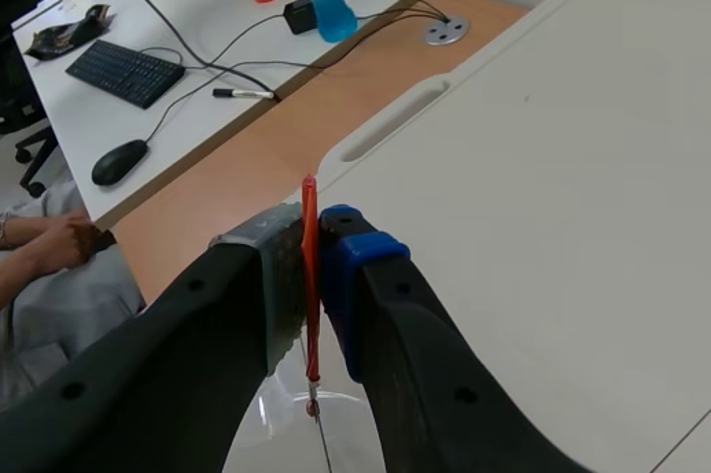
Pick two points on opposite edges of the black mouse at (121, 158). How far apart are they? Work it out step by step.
True span: about 10.2 cm
Edges: (95, 183), (141, 140)
Span in the image = sqrt((141 - 95)^2 + (183 - 140)^2) = 63 px
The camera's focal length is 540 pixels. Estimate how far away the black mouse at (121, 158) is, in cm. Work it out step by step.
Distance = focal length * true span / span in the image = 540 * 10.2 / 63 = 87.4 cm
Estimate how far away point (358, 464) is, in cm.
25.9
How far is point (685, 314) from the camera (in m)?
0.250
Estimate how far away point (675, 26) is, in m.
0.371
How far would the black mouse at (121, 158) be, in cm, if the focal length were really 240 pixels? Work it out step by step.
Distance = focal length * true span / span in the image = 240 * 10.2 / 63 = 38.9 cm
